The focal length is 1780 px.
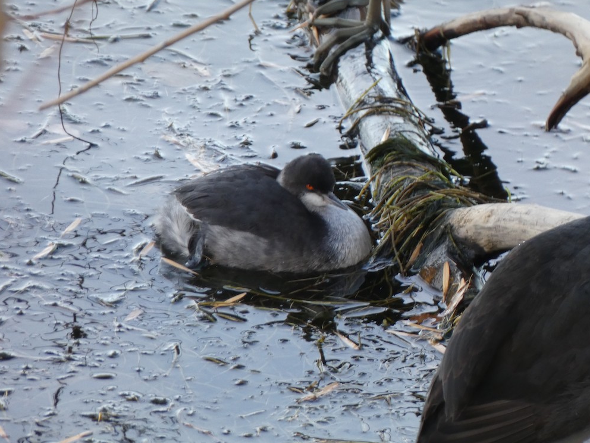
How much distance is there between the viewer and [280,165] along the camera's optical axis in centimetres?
1318

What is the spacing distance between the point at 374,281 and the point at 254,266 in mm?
783

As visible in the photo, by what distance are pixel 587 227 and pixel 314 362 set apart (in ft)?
8.19

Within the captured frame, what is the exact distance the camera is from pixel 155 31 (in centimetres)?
1628

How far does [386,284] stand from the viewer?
11.3 metres

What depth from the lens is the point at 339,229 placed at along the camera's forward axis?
11.3 meters

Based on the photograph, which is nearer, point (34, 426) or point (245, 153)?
point (34, 426)

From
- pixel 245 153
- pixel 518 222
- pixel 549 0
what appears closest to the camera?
pixel 518 222

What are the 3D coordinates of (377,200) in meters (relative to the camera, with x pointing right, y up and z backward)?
(0.59, 0.15, -12.74)

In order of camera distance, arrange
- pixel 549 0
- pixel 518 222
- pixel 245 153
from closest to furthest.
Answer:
pixel 518 222 < pixel 245 153 < pixel 549 0

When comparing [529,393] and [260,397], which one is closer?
[529,393]

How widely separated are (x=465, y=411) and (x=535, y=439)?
0.29 metres

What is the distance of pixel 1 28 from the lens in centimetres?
239

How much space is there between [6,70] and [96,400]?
6795 millimetres

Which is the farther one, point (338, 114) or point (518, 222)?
point (338, 114)

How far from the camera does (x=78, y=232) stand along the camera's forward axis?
1143 cm

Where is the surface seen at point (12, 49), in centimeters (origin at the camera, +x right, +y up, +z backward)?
(-244, 149, -1538)

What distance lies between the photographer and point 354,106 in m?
14.1

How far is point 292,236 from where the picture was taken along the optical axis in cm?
1116

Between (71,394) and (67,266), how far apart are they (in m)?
2.20

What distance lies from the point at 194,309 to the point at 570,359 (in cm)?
385

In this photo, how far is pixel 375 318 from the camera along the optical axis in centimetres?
1055

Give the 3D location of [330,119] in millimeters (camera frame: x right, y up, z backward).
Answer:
(290, 832, -14594)
